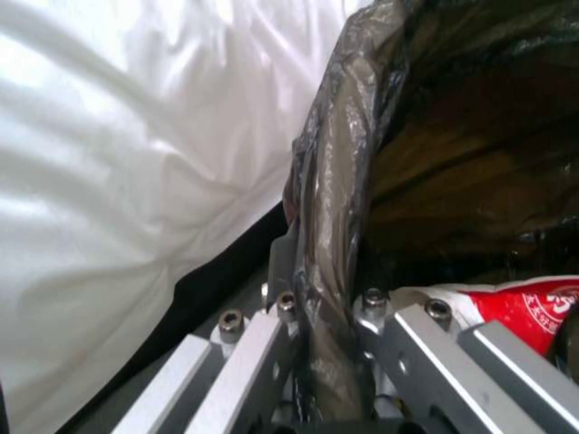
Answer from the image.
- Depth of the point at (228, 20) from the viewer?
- 10.4in
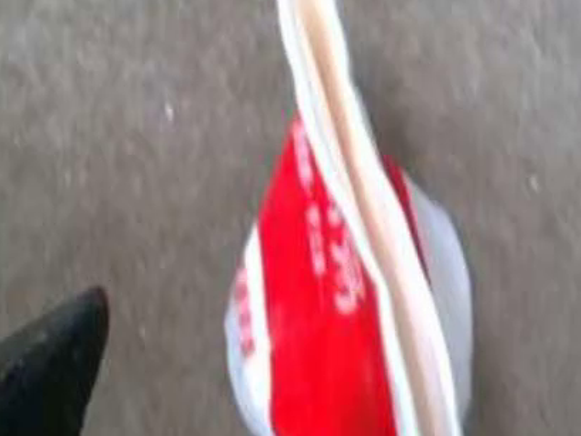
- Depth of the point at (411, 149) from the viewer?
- 11.2in
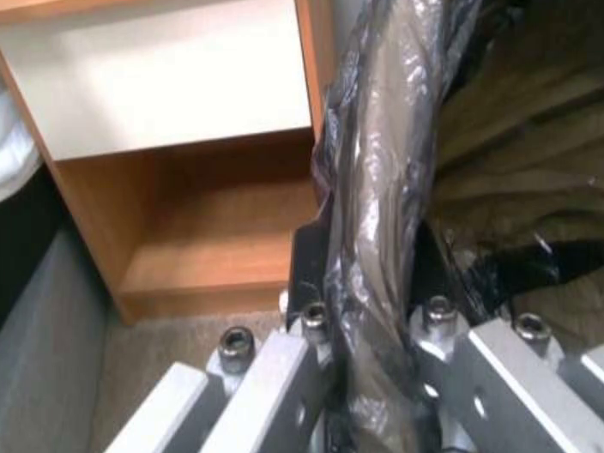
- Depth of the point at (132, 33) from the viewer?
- 18.6in
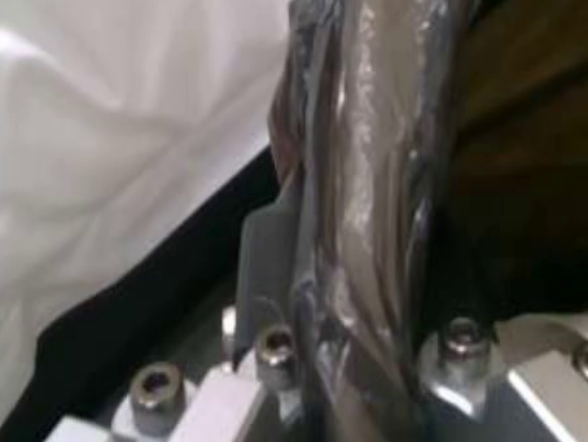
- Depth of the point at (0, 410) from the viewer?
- 12.4in
